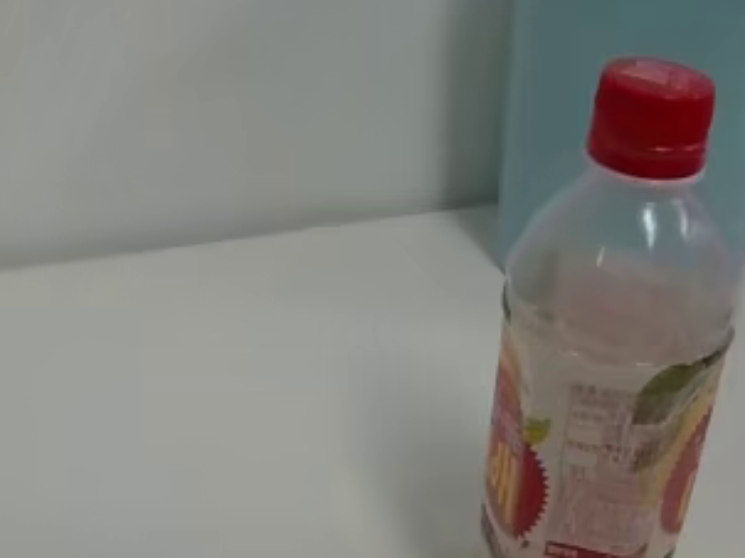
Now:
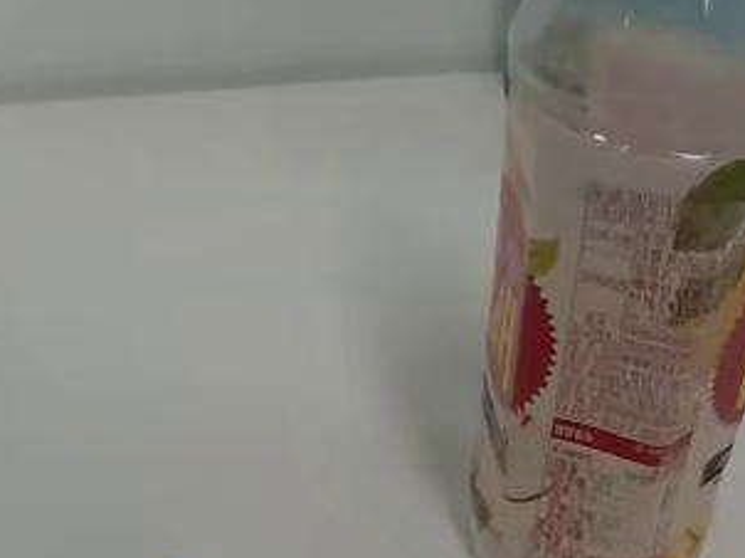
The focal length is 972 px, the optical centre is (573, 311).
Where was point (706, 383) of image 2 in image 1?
[656, 508]
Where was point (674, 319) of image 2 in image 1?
[634, 468]
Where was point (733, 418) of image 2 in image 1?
[675, 529]
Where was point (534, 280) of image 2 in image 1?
[530, 446]
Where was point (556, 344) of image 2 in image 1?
[548, 489]
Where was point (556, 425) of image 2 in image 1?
[548, 547]
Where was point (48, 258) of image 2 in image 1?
[85, 414]
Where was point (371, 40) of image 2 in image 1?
[335, 193]
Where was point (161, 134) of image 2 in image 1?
[162, 291]
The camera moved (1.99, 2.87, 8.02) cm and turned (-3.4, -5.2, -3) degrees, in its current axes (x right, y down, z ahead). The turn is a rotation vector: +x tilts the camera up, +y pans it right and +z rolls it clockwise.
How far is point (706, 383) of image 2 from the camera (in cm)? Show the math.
Same point in image 1: (656, 508)
Lens distortion: small
With the camera's turn undone = (656, 508) rotated by (3.4, 5.2, 3) degrees = (735, 457)
Shift in y = 457 - 383 = 74 px
Pixels from centre = 457 - 311 = 146 px
Depth = (focal length * move down - pixels from centre * move ahead) / shift = (972 * 2.87 - 146 * 8.02) / 74 = (2789.64 - 1170.92) / 74 = 1618.72 / 74 = 21.9 cm
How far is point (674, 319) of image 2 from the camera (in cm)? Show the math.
Same point in image 1: (634, 468)
Lens distortion: small
With the camera's turn undone = (634, 468) rotated by (3.4, 5.2, 3) degrees = (716, 416)
Shift in y = 416 - 319 = 97 px
Pixels from centre = 416 - 311 = 105 px
Depth = (focal length * move down - pixels from centre * move ahead) / shift = (972 * 2.87 - 105 * 8.02) / 97 = (2789.64 - 842.1) / 97 = 1947.54 / 97 = 20.1 cm
